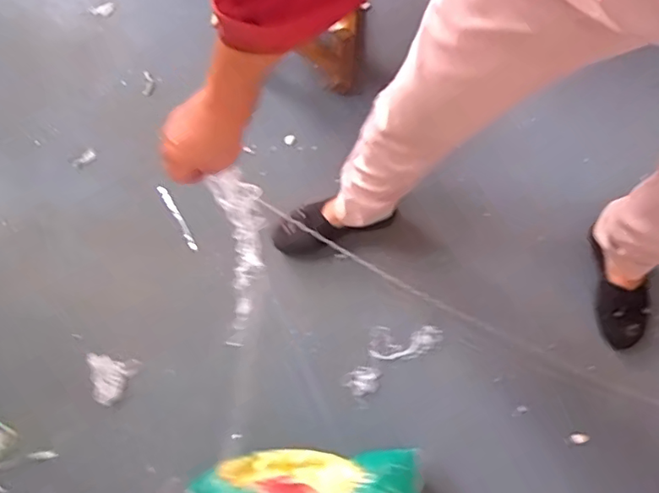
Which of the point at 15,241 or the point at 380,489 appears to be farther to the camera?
the point at 15,241

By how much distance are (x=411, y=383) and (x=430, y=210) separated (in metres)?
0.323

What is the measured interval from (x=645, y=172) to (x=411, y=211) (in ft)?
1.418

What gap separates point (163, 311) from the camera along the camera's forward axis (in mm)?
994

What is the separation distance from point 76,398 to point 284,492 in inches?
17.33

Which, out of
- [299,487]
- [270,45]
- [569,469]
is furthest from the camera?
[569,469]

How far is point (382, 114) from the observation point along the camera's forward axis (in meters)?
0.744

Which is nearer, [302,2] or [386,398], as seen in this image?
[302,2]

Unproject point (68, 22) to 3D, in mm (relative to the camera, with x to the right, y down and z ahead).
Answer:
(-575, -493, 1193)

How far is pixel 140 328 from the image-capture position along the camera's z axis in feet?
3.235

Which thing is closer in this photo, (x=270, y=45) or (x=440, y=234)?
(x=270, y=45)

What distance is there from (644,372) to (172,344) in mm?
826

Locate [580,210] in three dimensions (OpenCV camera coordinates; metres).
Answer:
(0.471, -0.067, 1.020)

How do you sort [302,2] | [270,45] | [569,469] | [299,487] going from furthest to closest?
1. [569,469]
2. [299,487]
3. [270,45]
4. [302,2]

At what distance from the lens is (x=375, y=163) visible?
81.3cm

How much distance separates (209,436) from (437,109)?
0.644m

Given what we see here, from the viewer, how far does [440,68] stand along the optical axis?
22.70 inches

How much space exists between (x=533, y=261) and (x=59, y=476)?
89.9 centimetres

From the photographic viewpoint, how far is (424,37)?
58.1cm

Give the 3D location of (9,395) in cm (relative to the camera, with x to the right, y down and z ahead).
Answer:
(-55.9, 26.1, 94.9)

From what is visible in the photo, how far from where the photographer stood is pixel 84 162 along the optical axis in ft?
3.626

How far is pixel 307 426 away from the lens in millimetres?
903

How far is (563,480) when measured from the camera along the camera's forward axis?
2.930 ft
